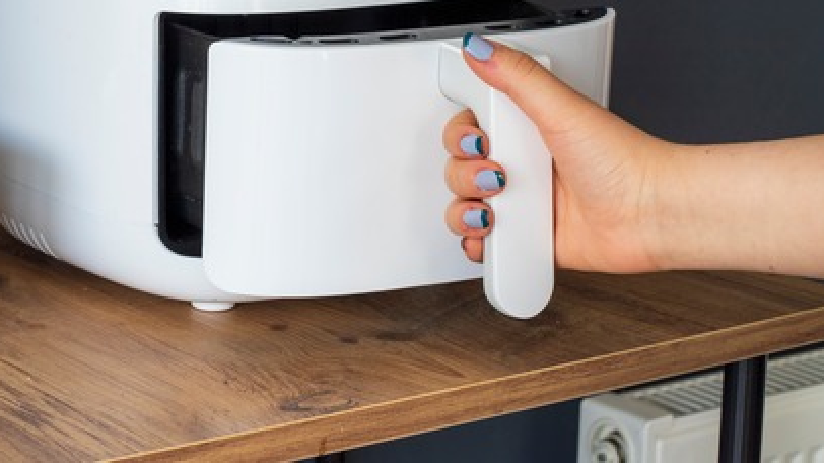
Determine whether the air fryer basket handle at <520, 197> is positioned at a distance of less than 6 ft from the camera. Yes
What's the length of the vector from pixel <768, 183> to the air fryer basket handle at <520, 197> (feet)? Roughly 0.4 ft.
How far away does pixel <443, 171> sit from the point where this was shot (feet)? Close to 4.9 ft.
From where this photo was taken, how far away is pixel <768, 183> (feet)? It's roughly 4.9 ft from the lens.
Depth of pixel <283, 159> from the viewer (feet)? Roughly 4.8 ft from the viewpoint.
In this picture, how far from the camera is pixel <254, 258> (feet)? Its depth is about 4.9 ft.
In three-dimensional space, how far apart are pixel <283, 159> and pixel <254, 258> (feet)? 0.2 ft
